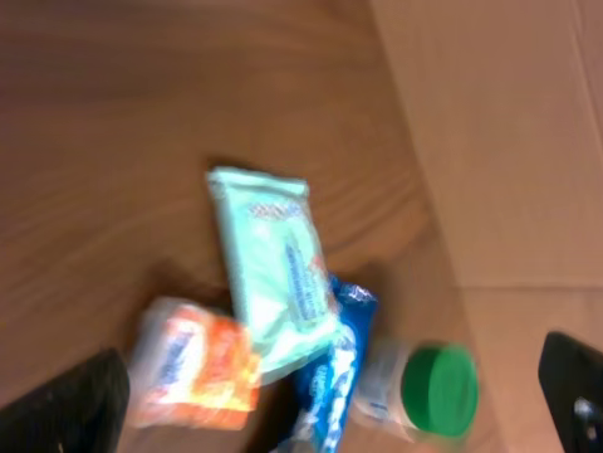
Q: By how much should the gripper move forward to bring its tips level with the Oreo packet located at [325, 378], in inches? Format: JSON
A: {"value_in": 5.6}
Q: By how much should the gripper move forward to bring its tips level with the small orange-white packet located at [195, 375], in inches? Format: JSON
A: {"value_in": 3.8}
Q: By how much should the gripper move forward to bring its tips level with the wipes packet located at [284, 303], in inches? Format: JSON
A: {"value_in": 5.9}
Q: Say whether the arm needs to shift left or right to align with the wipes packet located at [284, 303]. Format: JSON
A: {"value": "left"}
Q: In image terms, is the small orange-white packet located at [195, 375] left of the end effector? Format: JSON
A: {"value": true}
